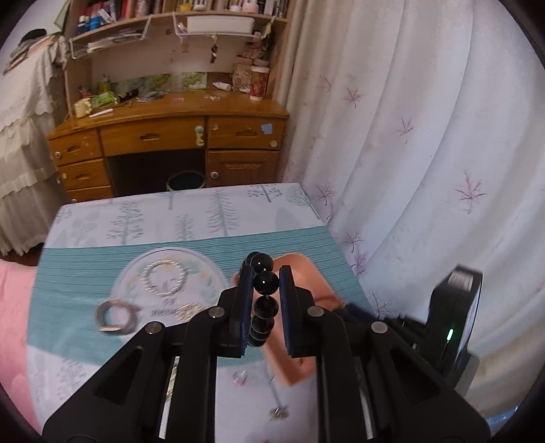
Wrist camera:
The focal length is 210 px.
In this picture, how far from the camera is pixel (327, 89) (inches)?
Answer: 24.0 inches
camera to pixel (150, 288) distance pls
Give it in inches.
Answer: 11.4 inches
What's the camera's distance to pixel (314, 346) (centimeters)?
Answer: 6.4 centimeters
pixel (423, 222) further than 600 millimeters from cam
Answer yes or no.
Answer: No
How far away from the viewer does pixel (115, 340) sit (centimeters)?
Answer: 21.0 centimeters
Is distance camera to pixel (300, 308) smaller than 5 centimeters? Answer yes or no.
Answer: No
